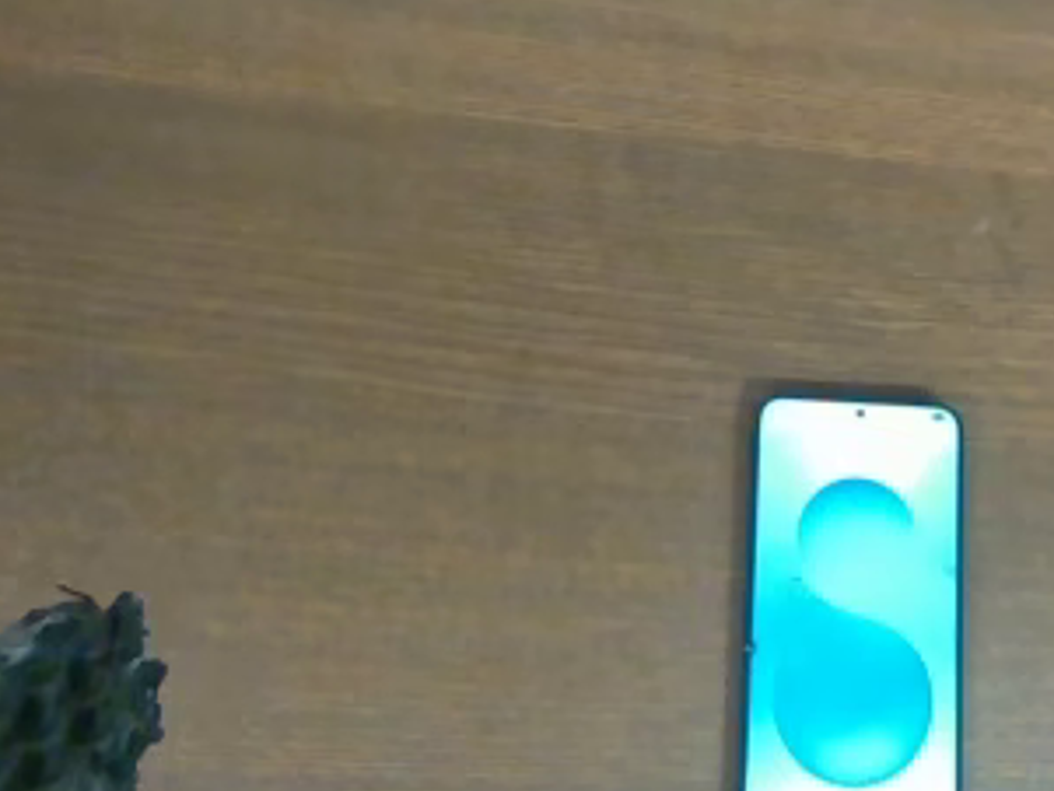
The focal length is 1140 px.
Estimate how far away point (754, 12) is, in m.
0.448
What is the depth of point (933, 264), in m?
0.434
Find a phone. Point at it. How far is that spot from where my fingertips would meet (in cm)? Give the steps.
Where the fingertips would meet: pixel (681, 674), depth ≈ 9.5 cm
Phone: pixel (856, 460), depth ≈ 40.4 cm
Forward = object depth - fingertip depth = 40.4 - 9.5 = 30.9 cm
Right of the fingertips ≈ 5.9 cm
Down from the fingertips ≈ 3.3 cm
Straight-line distance = √(forward² + right² + down²) = √(30.9² + 5.9² + 3.3²) = 31.6 cm
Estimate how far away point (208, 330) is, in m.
0.398
